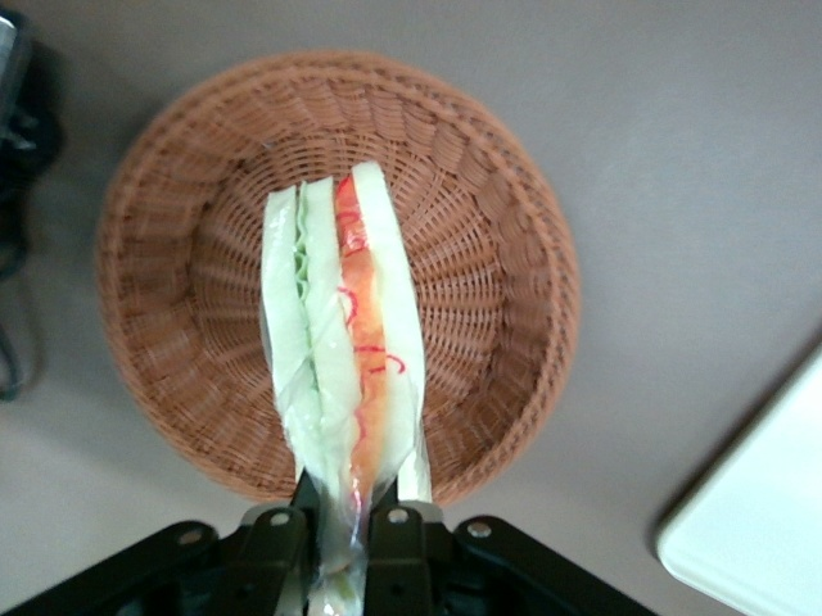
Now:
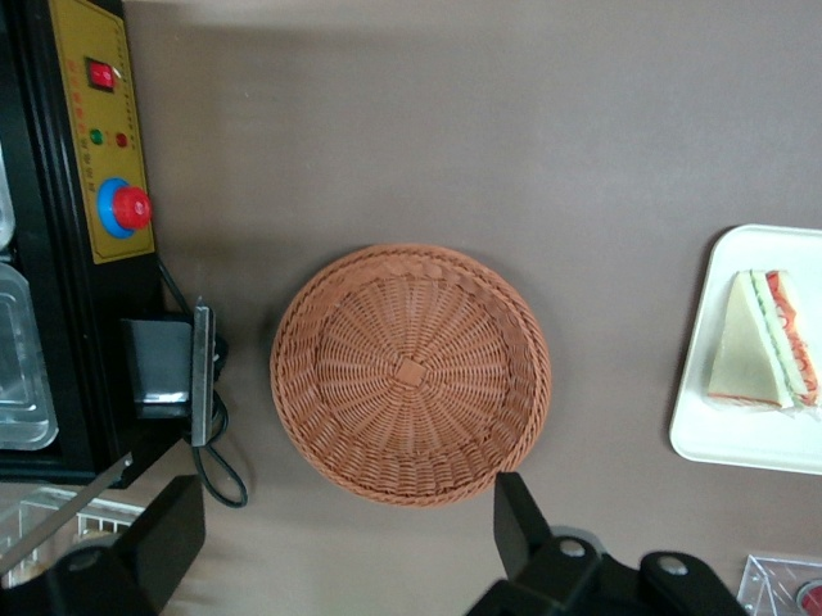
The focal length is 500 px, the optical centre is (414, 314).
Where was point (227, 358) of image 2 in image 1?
[59, 160]
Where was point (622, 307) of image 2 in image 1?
[689, 336]
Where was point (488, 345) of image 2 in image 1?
[476, 312]
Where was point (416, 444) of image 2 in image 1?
hidden
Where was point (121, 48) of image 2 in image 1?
out of view
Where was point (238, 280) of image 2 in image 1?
[115, 33]
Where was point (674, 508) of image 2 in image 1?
out of view
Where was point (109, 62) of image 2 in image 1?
out of view
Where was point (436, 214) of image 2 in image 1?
[487, 67]
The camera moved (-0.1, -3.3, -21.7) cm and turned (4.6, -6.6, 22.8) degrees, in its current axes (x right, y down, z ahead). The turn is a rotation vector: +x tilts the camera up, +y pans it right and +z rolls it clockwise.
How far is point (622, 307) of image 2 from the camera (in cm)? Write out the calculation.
In image 1: (689, 336)
Lens distortion: small
Corrected for the turn = (689, 336) rotated by (-4.6, 6.6, -22.8) degrees = (761, 250)
Shift in x = 761 - 622 = 139 px
Pixels from centre = 761 - 414 = 347 px
Depth = (focal length · move right - pixels from centre · move ahead) / shift = (500 · (-0.1) - 347 · (-21.7)) / 139 = (-50 - (-7529.9)) / 139 = 7479.9 / 139 = 53.8 cm
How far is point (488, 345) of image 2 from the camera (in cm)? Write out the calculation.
In image 1: (476, 312)
Lens distortion: small
Corrected for the turn = (476, 312) rotated by (-4.6, 6.6, -22.8) degrees = (536, 316)
Shift in x = 536 - 488 = 48 px
Pixels from centre = 536 - 414 = 122 px
Depth = (focal length · move right - pixels from centre · move ahead) / shift = (500 · (-0.1) - 122 · (-21.7)) / 48 = (-50 - (-2647.4)) / 48 = 2597.4 / 48 = 54.1 cm
